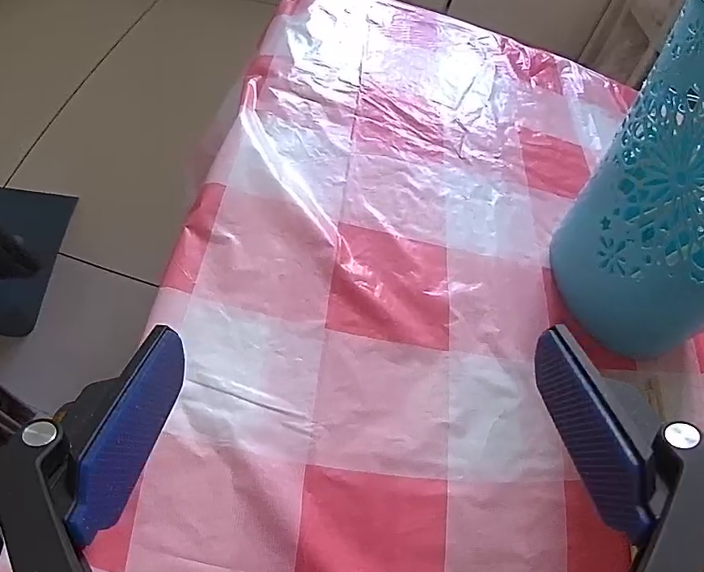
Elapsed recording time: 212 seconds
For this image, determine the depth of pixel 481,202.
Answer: about 10.7 inches
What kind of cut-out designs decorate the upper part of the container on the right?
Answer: It has cut-out flower and star shapes.
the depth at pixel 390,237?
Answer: about 9.6 inches
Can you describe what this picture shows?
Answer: Two gripper fingers with blue pads reach over a table covered in a shiny red and white checked plastic cloth, with a blue perforated container on the right and a tiled floor on the left.
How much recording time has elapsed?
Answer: The elapsed recording time is 212 seconds.
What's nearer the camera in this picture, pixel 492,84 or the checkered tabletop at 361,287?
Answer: the checkered tabletop at 361,287
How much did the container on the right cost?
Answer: I can't tell its price from the photo.
